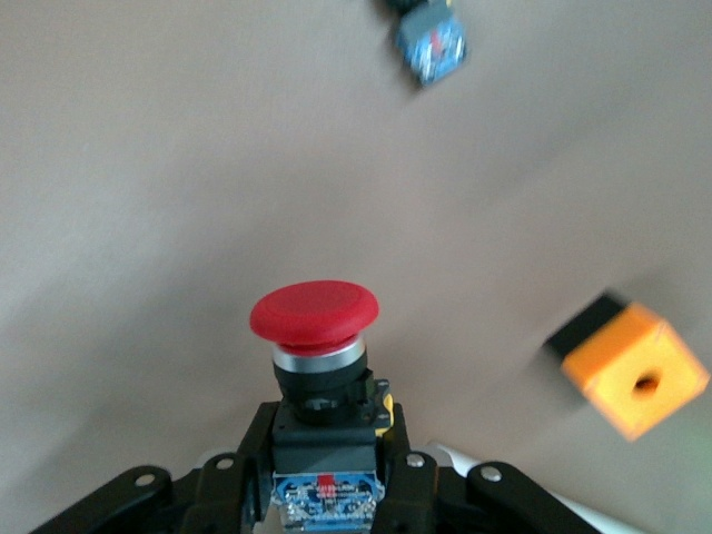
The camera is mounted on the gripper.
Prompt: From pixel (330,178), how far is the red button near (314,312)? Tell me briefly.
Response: It comes to 199 millimeters.

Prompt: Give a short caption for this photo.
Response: Robot gripper holding an emergency-stop-style button

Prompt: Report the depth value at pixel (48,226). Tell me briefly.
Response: It's about 306 millimeters away.

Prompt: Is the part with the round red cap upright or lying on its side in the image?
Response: Upright in the image

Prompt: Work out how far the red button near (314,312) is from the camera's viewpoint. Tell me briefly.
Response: Roughly 130 millimeters.

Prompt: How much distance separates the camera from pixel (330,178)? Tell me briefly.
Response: 312 millimeters.

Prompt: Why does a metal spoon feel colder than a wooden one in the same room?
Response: Metal conducts heat away from your hand faster than wood does.

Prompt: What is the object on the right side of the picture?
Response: It is an orange-yellow and black box with a hole in one face.

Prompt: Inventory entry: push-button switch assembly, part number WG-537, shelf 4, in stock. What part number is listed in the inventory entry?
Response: WG-537

